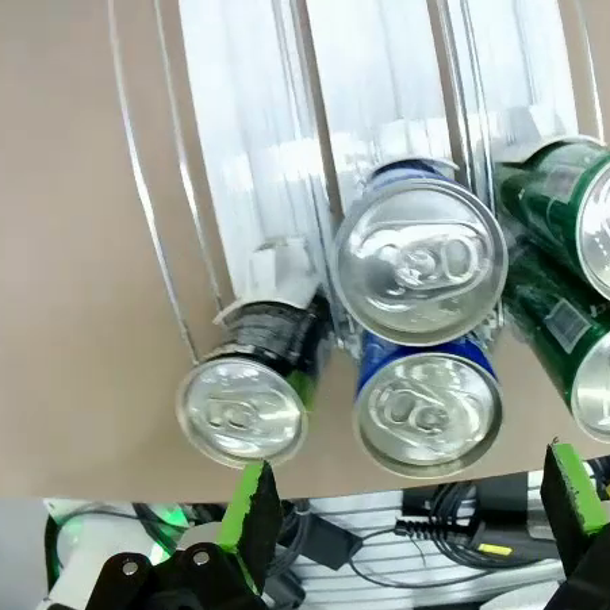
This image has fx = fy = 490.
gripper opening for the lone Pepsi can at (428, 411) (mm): 50
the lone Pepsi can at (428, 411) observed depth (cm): 16
